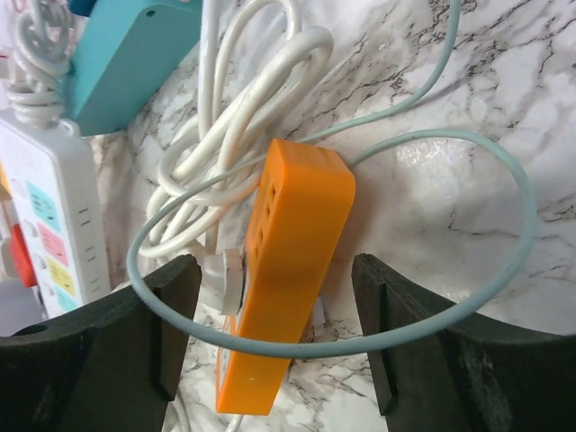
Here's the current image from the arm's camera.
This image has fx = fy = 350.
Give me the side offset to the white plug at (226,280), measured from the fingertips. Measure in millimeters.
Left: 24 mm
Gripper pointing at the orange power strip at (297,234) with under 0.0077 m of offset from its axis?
No
